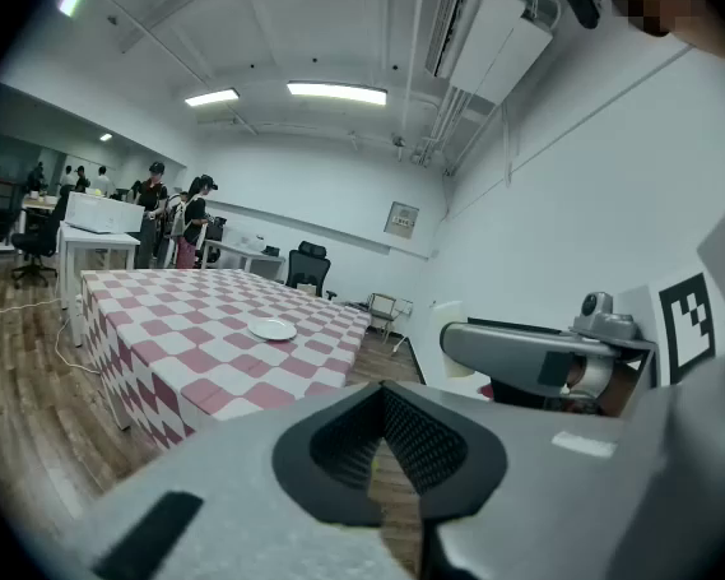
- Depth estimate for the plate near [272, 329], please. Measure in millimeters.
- 579 millimeters.
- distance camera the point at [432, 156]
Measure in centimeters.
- 265.7 centimeters.
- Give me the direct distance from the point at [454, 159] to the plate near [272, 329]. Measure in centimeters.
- 346.1 centimeters.
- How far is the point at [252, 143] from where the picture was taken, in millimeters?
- 3165 millimeters.
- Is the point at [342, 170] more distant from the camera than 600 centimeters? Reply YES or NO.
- NO.
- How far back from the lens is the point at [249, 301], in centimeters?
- 75.9 centimeters.
